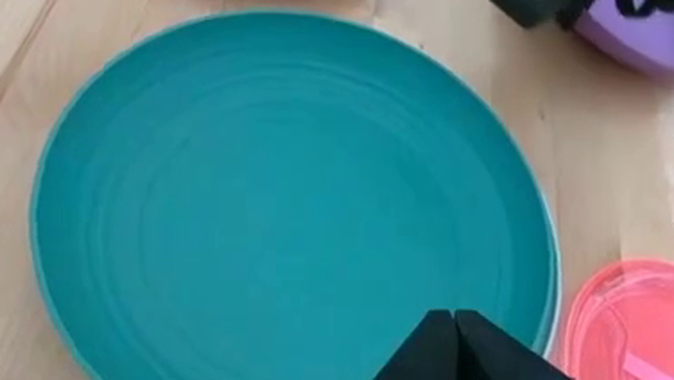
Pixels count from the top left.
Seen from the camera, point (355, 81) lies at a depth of 35.6 cm.
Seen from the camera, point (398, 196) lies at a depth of 33.0 cm.
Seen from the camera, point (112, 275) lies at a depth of 26.8 cm.
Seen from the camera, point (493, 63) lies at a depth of 43.1 cm.
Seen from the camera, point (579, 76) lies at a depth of 44.8 cm.
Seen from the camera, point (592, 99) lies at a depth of 43.7 cm.
